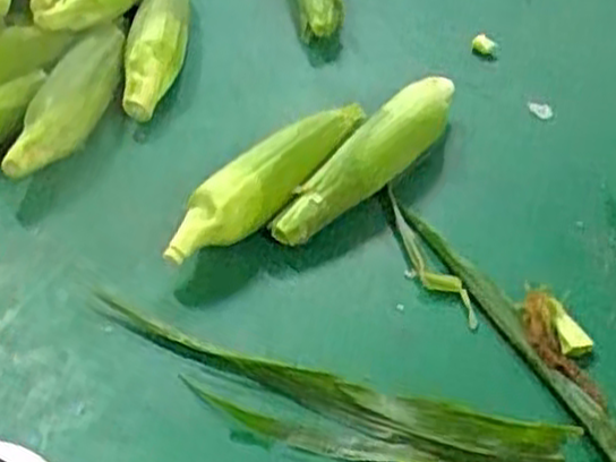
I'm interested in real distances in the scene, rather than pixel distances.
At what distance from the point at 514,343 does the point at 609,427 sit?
0.096 metres

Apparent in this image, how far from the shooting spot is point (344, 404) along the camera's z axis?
0.627m

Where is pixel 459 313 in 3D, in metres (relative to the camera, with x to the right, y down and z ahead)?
(0.117, 0.064, 0.693)

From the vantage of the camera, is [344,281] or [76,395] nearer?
[76,395]

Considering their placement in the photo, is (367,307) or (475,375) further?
(367,307)

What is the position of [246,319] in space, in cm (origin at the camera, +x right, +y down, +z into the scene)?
(-4.7, 6.7, 69.0)

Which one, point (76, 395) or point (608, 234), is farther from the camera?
point (608, 234)

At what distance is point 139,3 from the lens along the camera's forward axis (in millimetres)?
952

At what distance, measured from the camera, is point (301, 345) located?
67.0 centimetres

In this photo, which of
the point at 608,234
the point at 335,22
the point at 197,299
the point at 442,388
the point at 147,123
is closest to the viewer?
the point at 442,388

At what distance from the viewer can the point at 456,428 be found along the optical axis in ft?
1.982

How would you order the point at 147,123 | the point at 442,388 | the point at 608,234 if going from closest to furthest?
1. the point at 442,388
2. the point at 608,234
3. the point at 147,123

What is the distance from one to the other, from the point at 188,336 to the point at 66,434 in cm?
10.7

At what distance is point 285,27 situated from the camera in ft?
3.532

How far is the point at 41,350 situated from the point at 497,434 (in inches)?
12.91

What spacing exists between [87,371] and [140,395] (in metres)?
0.044

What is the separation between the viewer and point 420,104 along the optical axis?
81.9cm

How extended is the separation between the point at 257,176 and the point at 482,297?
0.690 feet

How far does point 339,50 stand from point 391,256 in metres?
0.298

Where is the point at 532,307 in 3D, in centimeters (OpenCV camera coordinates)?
(17.2, 5.9, 68.4)

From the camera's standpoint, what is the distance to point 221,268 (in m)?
0.725

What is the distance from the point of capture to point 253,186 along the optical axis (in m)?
0.753

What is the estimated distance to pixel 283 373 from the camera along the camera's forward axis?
639 mm
